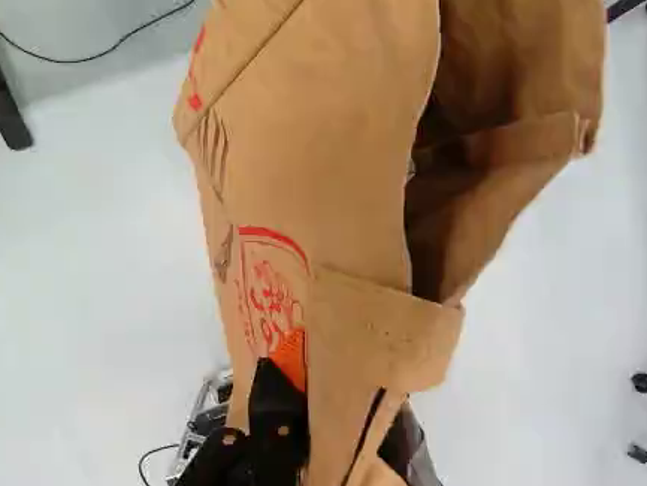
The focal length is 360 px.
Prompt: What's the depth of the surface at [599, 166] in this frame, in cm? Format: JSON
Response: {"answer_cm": 137.5}

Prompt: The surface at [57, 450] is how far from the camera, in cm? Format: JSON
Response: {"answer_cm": 111.5}

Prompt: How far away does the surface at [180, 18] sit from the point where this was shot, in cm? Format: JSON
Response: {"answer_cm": 112.6}

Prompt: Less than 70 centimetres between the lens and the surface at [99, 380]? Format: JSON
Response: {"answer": false}

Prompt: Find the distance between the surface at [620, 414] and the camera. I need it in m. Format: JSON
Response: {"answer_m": 1.483}

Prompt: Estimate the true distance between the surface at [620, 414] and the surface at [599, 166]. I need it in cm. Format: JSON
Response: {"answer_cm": 104.8}

